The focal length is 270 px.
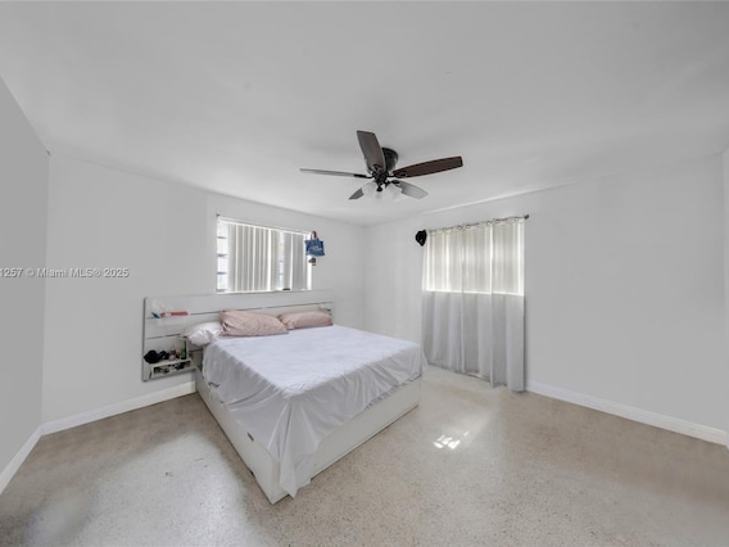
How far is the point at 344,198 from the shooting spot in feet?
11.3

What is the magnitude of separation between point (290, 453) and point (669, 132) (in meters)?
3.41

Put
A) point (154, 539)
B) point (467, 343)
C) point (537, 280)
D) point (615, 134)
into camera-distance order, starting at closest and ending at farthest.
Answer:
point (154, 539), point (615, 134), point (537, 280), point (467, 343)

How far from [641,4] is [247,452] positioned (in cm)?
319

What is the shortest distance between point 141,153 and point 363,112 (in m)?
2.03

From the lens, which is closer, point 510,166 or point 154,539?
point 154,539

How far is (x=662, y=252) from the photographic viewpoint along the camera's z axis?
2373 millimetres

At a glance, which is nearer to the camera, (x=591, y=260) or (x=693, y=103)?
(x=693, y=103)

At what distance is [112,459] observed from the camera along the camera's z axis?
82.0 inches

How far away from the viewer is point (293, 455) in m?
1.65

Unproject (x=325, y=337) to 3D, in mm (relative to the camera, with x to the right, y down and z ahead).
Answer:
(-461, 772, 3249)

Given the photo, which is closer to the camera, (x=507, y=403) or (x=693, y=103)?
(x=693, y=103)

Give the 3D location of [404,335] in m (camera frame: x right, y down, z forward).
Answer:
(0.72, 1.08, 4.57)

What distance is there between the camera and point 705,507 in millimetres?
1541

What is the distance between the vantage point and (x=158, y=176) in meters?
2.90

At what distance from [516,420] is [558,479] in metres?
0.76

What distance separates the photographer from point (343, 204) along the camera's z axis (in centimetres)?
375

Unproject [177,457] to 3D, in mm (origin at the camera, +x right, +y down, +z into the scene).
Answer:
(-1417, 1408, 2093)

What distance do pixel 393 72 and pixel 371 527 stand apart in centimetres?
247

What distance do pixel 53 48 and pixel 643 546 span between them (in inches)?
151

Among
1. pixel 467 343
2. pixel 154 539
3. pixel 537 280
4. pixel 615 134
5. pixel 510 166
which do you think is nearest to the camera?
pixel 154 539

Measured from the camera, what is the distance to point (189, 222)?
3241 mm

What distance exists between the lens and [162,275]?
10.0 ft
